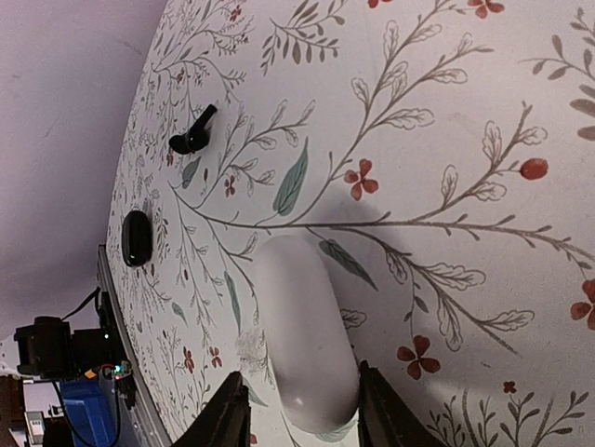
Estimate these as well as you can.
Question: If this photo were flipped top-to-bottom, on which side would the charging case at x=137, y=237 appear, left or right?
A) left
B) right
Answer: A

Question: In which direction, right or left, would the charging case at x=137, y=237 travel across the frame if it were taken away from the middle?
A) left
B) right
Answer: A

